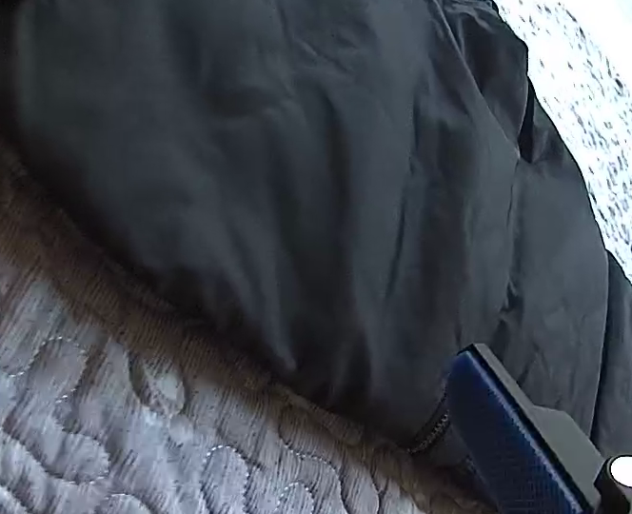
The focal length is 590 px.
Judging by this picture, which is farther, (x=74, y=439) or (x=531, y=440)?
(x=74, y=439)

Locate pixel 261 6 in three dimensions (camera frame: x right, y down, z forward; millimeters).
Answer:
(-18, -91, 199)

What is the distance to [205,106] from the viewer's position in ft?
0.597

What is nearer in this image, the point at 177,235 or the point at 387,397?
the point at 177,235

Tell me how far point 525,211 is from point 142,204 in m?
0.229

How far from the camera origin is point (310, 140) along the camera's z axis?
0.208 m

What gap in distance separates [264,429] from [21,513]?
0.299 ft

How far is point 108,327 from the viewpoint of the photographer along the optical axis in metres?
0.179

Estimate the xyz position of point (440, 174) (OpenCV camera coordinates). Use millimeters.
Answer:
(56, -35, 255)

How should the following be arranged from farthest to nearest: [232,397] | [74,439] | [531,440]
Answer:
[232,397], [74,439], [531,440]

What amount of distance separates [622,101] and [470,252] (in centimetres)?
66.7

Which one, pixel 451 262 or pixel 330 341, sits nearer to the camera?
pixel 330 341

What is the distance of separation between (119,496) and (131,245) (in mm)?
80

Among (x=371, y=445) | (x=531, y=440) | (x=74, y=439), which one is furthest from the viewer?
(x=371, y=445)

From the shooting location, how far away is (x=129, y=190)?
0.517 ft

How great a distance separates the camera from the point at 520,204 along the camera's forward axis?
0.314m

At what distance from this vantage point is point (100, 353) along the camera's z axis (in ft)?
0.571

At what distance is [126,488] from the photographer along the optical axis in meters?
0.168

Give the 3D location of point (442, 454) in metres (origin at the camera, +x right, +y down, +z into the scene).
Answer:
(0.057, 0.086, 0.243)

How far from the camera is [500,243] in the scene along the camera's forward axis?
27.6 centimetres

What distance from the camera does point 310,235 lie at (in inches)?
8.03

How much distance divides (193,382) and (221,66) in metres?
0.107
